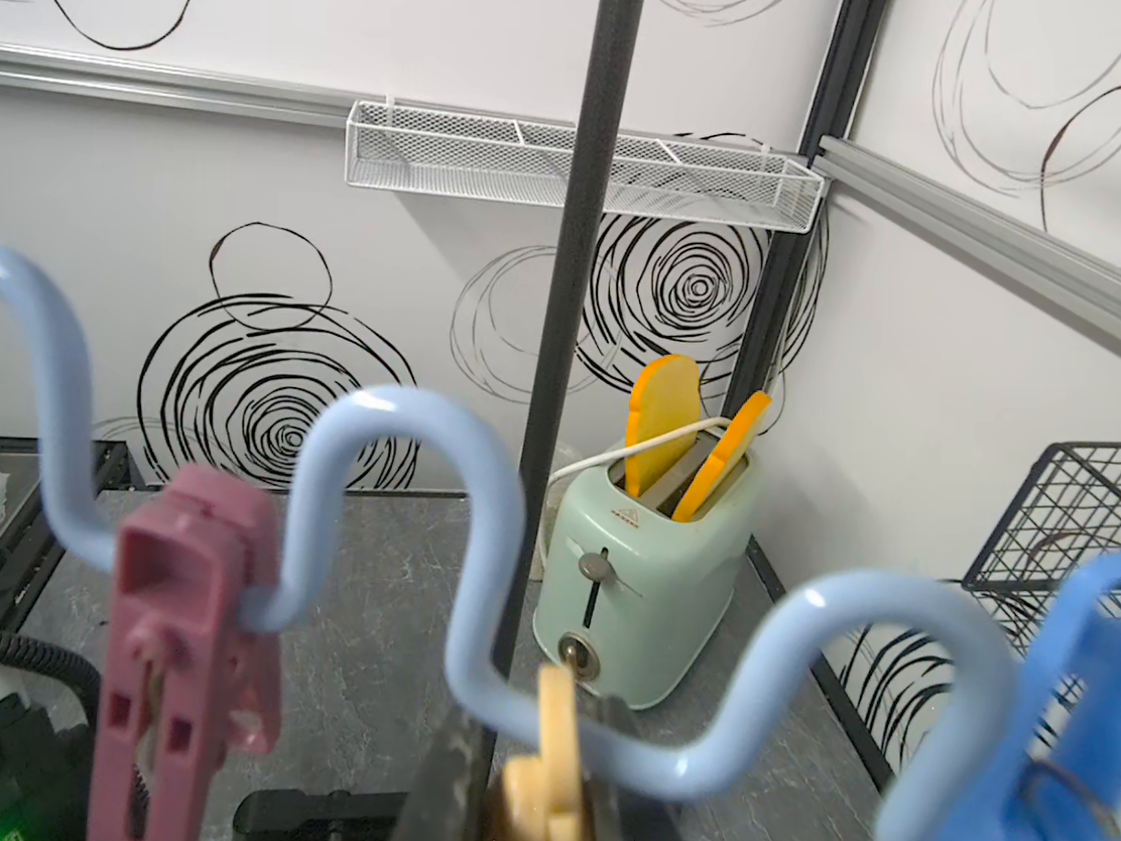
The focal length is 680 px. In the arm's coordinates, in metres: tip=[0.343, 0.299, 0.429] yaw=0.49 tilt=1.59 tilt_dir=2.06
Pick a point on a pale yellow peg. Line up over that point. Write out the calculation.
Pale yellow peg: pixel (553, 744)
Spot straight below the gripper: (537, 727)
Error right in the picture ~ 0.000 m
Error up in the picture ~ -0.013 m
Picture right, in the arm's axes = (cos(yaw), sin(yaw)) = (cos(0.49), sin(0.49)) = (0.882, 0.471)
Picture up, in the arm's axes = (-sin(yaw), cos(yaw)) = (-0.471, 0.882)
Move = error right * picture right + error up * picture up = 0.000 * (0.882, 0.471) + (-0.013) * (-0.471, 0.882) = (0.006, -0.011) m
Goal = tip + move = (0.343, 0.299) + (0.006, -0.011) = (0.349, 0.288) m
Distance to move = sqrt(0.006**2 + (-0.011)**2) = 0.013 m
Lined up before the move (within 0.02 m)? 0.013 < 0.02, so yes
